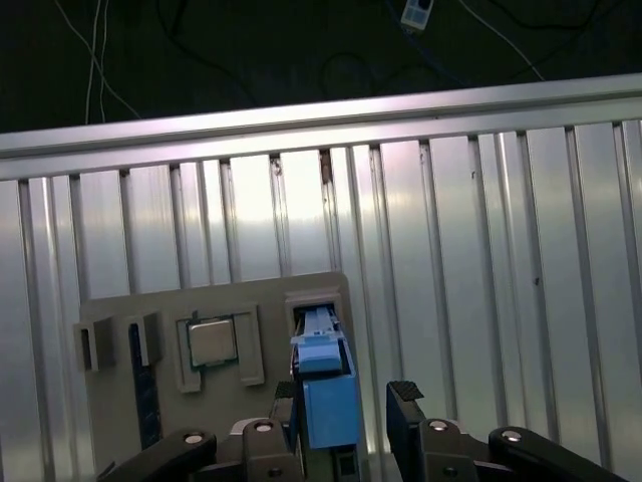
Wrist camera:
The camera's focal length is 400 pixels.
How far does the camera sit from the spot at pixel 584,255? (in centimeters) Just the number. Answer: 32.2
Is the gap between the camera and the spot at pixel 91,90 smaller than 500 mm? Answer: No.
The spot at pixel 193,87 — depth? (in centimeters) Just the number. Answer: 114.9
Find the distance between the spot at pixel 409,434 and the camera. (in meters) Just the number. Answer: 0.117
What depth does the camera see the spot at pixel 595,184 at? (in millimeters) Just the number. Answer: 321
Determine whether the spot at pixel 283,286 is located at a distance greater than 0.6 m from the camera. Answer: No.
